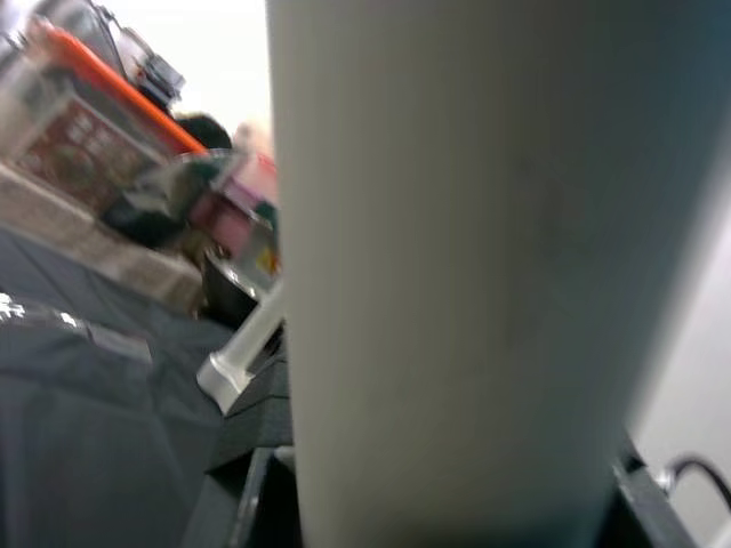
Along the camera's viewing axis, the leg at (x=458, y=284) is 2.2 inches out.
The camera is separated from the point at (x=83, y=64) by 35.8 inches.
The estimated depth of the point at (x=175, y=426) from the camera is 18.4 inches.
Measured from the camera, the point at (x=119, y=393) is 17.7 inches away.
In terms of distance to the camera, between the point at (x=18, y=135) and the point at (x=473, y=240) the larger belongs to the point at (x=18, y=135).
